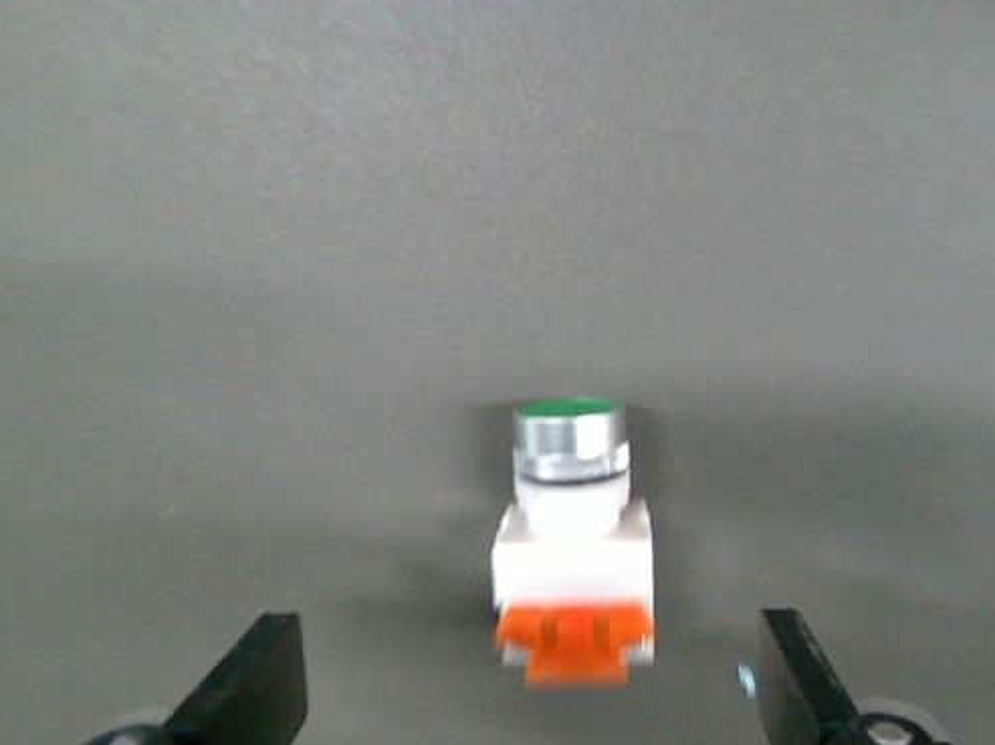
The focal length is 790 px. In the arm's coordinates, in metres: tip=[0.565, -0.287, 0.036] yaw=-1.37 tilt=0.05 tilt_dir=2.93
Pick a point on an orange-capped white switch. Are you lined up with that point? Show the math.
Orange-capped white switch: pixel (574, 540)
Where the gripper would land: (540, 625)
Offset right in the picture ≈ 0.008 m
Offset up in the picture ≈ 0.018 m
Picture right, in the arm's axes = (cos(yaw), sin(yaw)) = (cos(-1.37), sin(-1.37)) = (0.199, -0.980)
Picture up, in the arm's axes = (-sin(yaw), cos(yaw)) = (0.980, 0.199)
Move = offset right · picture right + offset up · picture up = 0.008 · (0.199, -0.980) + 0.018 · (0.980, 0.199) = (0.019, -0.004) m
Goal = tip + move = (0.565, -0.287) + (0.019, -0.004) = (0.584, -0.291) m
Distance to move = √(0.019² + (-0.004)²) = 0.019 m
Lined up (within 0.02 m)? 0.019 < 0.02, so yes
